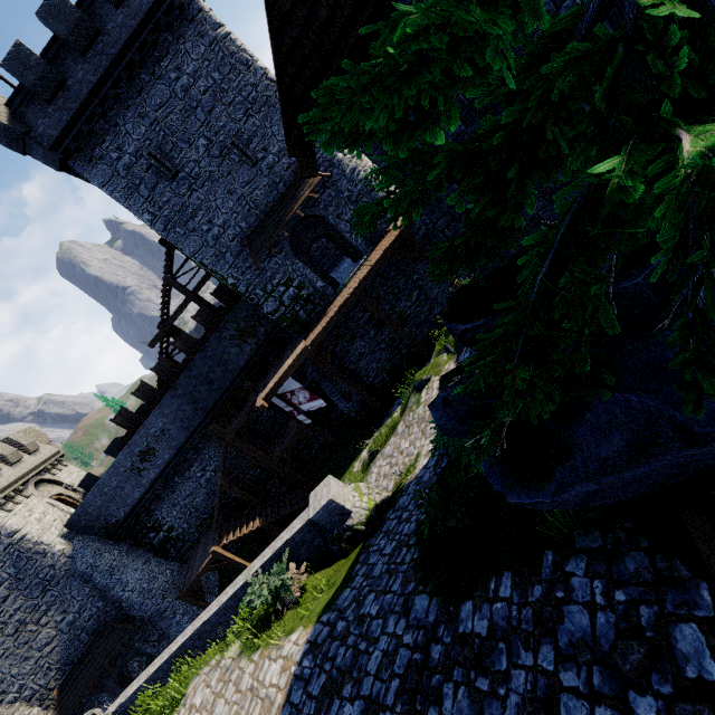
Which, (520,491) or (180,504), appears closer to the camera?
(520,491)

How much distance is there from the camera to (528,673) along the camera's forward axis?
4.23 m

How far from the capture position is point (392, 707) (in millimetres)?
5281

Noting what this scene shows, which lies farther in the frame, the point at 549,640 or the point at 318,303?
the point at 318,303

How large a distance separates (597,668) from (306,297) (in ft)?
62.5

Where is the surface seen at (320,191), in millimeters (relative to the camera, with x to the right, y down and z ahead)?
(-2043, -9056, 19516)

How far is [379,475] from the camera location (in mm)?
14070

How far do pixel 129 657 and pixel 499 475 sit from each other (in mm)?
28841

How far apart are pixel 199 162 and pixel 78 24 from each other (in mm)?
6404

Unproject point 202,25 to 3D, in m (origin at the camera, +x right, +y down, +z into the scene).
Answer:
(-7.23, -15.53, 16.70)

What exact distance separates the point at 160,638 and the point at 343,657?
75.5ft

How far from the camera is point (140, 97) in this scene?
1688 centimetres

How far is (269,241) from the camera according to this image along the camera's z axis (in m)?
19.0

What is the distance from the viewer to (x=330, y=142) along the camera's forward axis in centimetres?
211

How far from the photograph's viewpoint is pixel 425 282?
69.4 ft

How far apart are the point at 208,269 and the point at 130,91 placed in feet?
28.0

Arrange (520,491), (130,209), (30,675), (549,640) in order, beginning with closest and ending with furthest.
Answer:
(520,491)
(549,640)
(130,209)
(30,675)

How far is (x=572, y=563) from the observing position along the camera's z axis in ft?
14.9

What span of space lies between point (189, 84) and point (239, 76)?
7.91 feet

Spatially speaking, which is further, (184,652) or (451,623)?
(184,652)

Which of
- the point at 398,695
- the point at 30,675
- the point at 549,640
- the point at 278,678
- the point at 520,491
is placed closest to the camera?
the point at 520,491

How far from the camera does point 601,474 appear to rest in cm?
328

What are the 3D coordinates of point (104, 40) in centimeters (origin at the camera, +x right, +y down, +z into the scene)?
(-1114, -1395, 1574)
